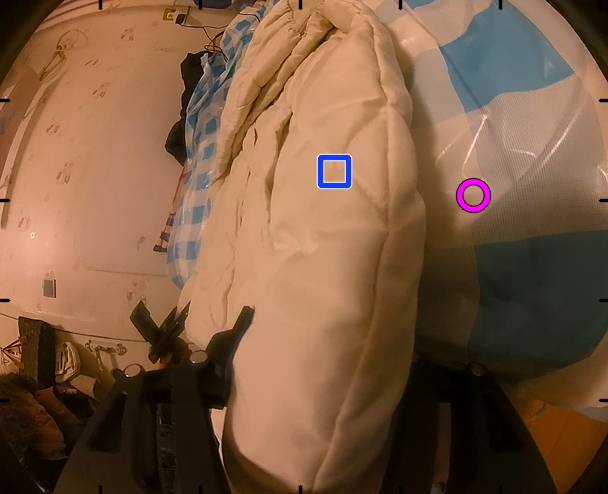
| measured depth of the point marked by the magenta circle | 6.1 centimetres |
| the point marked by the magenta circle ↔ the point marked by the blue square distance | 5.3 centimetres |
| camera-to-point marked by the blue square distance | 8.7 centimetres |
